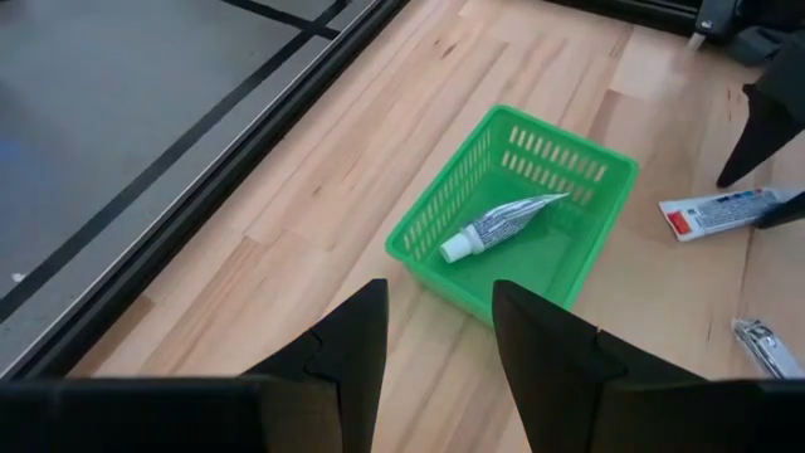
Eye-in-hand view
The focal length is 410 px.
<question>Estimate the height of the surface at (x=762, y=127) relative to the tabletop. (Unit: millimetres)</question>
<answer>56 millimeters</answer>
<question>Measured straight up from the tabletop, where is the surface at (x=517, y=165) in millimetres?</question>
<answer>19 millimeters</answer>
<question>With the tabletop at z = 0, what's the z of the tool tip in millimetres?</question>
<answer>175 millimeters</answer>
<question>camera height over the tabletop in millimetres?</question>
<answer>279 millimeters</answer>
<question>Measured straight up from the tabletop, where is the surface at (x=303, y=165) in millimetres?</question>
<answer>0 millimeters</answer>
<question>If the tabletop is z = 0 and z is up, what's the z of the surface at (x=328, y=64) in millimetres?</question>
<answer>19 millimeters</answer>
